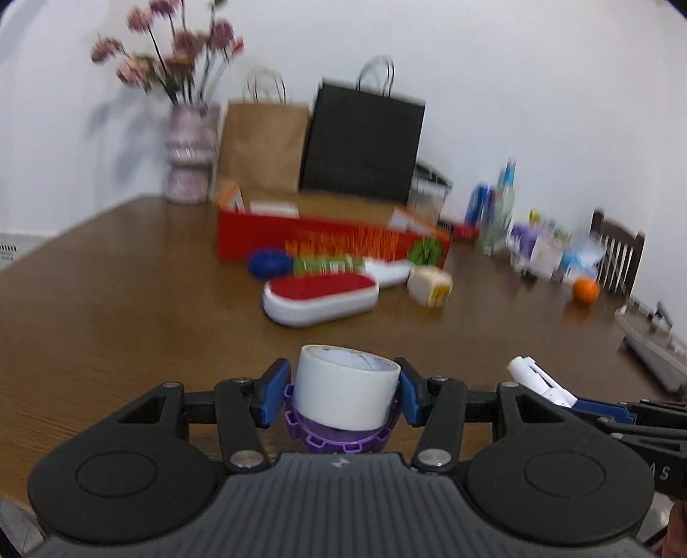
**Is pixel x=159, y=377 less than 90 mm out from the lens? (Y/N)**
N

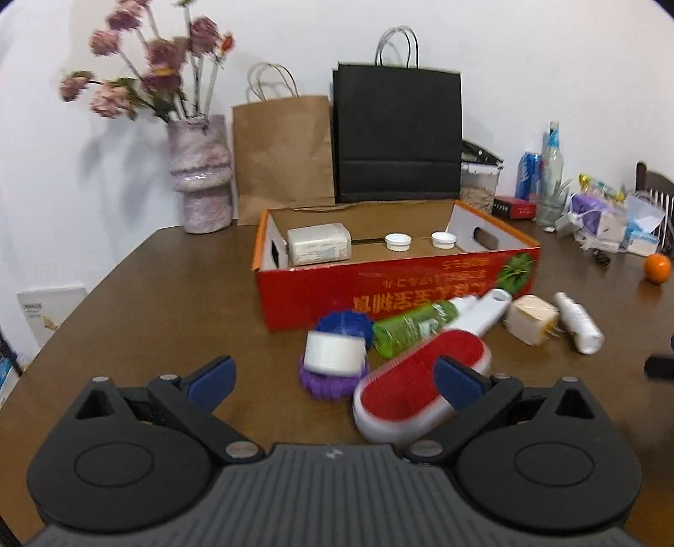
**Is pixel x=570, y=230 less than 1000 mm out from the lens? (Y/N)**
Y

